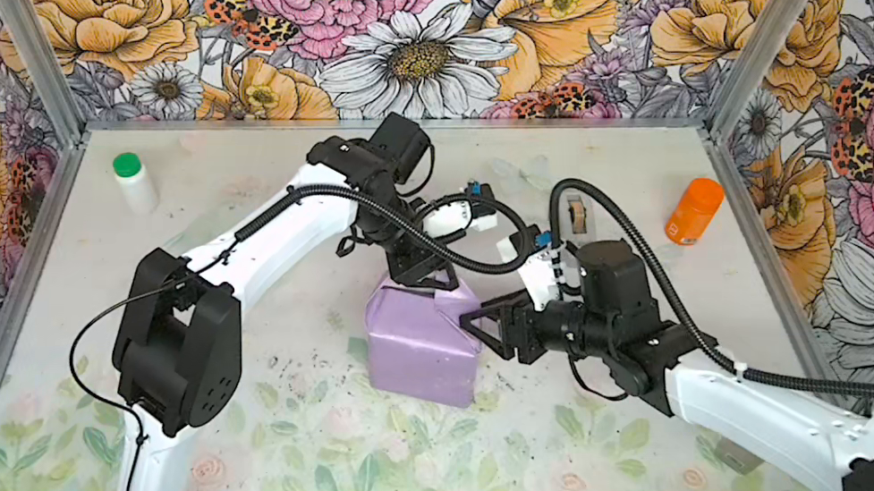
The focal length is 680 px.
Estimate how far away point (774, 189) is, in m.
1.130
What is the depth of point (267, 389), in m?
0.922
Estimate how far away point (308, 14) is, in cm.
111.4
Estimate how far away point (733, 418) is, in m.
0.562
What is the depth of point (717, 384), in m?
0.578
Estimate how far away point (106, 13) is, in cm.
110.8
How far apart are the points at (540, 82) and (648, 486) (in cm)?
67.9
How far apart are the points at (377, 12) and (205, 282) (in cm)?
68.6
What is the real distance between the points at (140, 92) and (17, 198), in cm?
28.2
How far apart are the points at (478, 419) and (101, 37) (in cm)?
85.2
